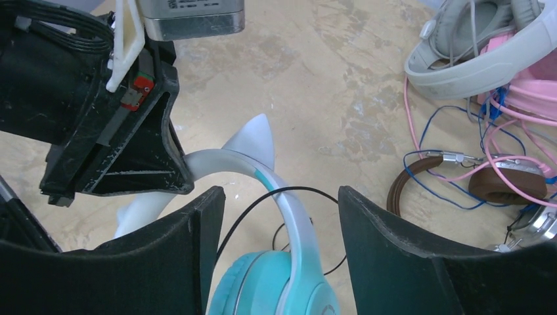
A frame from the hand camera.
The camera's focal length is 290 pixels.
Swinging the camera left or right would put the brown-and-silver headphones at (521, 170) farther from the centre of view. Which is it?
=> Left.
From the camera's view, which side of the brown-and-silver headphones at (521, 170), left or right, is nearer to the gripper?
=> Left.
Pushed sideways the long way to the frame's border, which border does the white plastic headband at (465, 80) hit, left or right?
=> Left.
